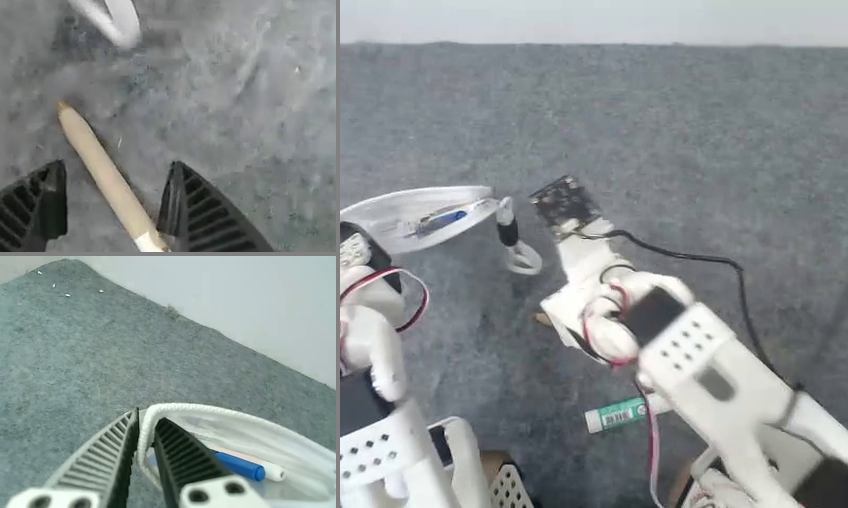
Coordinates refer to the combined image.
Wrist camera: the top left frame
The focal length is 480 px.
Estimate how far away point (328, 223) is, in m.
0.201
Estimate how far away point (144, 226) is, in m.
0.203
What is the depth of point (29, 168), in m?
0.216
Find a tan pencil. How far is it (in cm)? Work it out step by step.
Pixel: (94, 159)
Opposite edges: (110, 207), (132, 192)
Apparent span = sqrt((132 - 110)^2 + (207 - 192)^2) = 27 px
True span ≈ 1.1 cm
Distance = focal length * true span / apparent span = 480 * 1.1 / 27 = 19.6 cm
